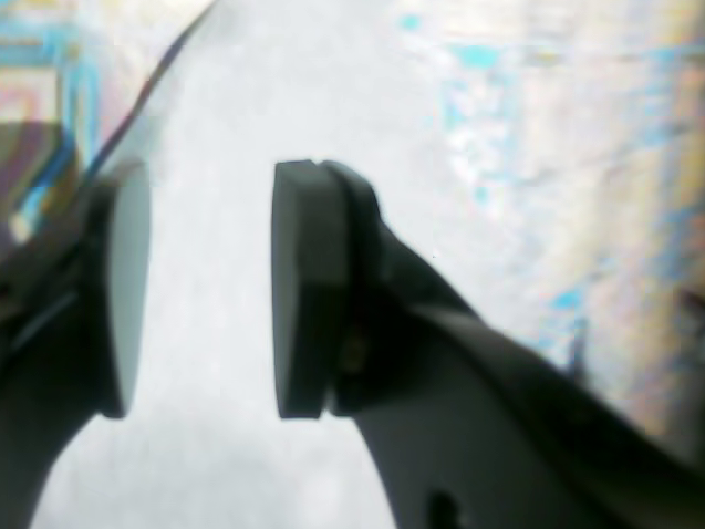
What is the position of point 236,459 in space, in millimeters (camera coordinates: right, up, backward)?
(-44, -73, -222)

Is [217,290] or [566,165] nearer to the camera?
[217,290]

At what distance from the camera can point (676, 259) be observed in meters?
0.792

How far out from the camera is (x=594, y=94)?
465mm

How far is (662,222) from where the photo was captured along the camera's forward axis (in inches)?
27.73

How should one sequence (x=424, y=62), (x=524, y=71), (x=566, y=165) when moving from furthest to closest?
(x=566, y=165) > (x=524, y=71) > (x=424, y=62)

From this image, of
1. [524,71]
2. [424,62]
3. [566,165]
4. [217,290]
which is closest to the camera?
[217,290]

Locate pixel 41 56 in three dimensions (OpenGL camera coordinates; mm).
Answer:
(-76, 51, -134)

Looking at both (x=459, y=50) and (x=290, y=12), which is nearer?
(x=290, y=12)

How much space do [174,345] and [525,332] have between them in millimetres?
310

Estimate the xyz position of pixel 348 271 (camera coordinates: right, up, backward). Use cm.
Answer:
(-0.1, -0.1, -8.8)

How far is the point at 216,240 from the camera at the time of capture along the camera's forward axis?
0.193 metres

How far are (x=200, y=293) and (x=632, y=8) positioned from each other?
438mm

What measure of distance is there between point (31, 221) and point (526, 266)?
13.55 inches

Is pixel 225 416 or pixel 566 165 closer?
pixel 225 416

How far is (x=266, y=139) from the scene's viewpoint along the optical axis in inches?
8.01

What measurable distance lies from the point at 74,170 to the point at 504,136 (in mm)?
265

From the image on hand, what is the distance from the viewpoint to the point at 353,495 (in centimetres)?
29.8

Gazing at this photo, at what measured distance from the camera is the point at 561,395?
0.070m

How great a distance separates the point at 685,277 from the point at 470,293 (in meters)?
0.586

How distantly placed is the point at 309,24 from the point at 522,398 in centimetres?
17.6

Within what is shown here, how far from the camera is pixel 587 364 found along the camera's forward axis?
0.589 meters

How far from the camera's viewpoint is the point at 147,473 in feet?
0.617
